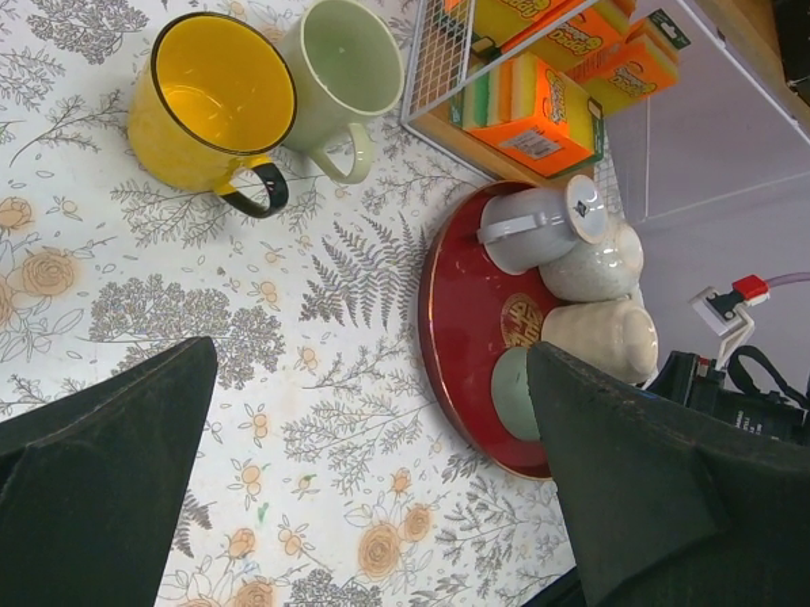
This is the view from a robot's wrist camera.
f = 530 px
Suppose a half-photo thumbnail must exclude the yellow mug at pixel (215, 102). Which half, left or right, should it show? right
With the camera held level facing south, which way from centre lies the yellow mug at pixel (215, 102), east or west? east
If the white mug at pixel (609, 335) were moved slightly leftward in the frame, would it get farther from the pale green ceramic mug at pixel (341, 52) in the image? no
